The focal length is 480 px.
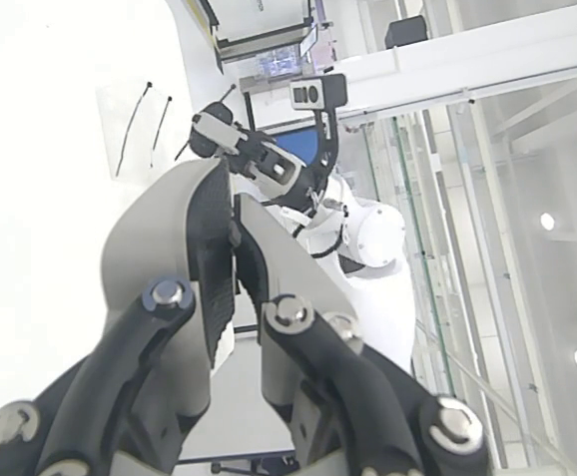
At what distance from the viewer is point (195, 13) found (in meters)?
3.216

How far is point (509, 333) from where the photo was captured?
17.035 ft

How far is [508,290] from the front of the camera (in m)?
5.221

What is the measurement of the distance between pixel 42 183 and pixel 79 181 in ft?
0.163

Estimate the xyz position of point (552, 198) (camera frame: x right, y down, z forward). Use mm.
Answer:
(2313, -383, 4323)

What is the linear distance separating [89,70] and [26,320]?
0.241 metres

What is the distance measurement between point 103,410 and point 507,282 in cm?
565.2

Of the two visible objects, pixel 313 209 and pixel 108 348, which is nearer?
pixel 108 348

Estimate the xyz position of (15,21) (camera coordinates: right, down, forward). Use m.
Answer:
(-0.189, -0.149, 0.277)

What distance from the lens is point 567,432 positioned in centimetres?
475.0

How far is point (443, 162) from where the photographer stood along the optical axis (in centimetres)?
551.9

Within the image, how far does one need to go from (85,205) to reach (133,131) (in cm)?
15.4

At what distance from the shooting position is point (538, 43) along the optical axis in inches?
119.81

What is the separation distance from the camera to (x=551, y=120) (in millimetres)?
4129

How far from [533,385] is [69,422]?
227.24 inches

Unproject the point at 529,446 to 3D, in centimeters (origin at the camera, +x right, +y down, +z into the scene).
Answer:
(237.4, 205.7, 509.8)

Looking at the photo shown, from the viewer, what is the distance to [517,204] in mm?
4787

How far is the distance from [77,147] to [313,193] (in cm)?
23.6

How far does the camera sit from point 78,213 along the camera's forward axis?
1.089ft
